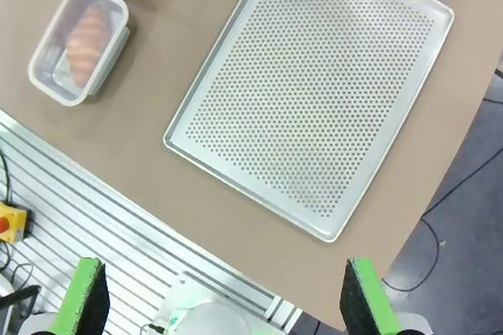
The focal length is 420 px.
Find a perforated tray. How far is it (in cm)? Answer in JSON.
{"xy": [293, 111], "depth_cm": 62.1}
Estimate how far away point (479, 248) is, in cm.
136.1
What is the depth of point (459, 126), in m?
0.57
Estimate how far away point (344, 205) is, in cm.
59.7
